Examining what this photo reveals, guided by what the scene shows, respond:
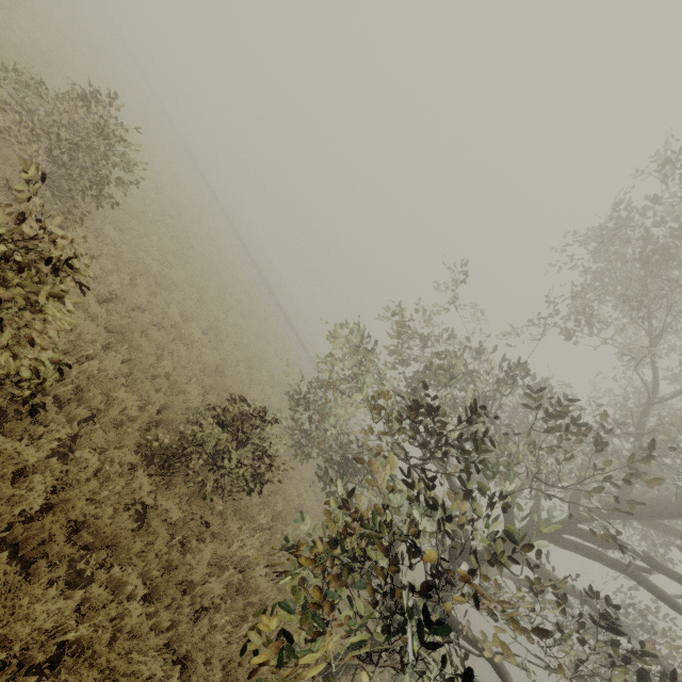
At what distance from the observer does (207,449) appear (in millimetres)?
7199

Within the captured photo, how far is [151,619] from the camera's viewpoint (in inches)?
212

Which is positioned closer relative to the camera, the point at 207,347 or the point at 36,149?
the point at 36,149

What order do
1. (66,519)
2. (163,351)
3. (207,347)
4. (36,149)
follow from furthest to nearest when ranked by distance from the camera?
1. (207,347)
2. (163,351)
3. (36,149)
4. (66,519)

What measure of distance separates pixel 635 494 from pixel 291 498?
404 inches

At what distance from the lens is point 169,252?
14219mm

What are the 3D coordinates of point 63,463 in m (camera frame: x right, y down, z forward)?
(-4.69, 2.06, 5.76)

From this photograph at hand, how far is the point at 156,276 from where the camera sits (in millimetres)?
12375

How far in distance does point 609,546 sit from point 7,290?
36.0 ft

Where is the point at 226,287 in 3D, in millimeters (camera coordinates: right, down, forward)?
(-6672, -3134, 19859)

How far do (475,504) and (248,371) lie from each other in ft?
42.3

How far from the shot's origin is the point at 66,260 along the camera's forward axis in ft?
11.4

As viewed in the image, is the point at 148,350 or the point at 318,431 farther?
the point at 318,431

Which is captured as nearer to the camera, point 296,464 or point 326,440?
point 326,440

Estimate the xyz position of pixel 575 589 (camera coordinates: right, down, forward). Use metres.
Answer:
(5.32, 5.63, 7.71)

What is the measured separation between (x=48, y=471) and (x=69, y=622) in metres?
2.14

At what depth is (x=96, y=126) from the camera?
7586 mm

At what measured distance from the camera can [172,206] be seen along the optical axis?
60.0 feet

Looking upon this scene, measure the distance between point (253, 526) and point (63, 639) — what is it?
203 inches

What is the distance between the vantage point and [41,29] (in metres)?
15.5

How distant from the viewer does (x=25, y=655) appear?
3.90m

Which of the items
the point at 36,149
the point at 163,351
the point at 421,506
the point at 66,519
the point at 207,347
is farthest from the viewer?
the point at 207,347
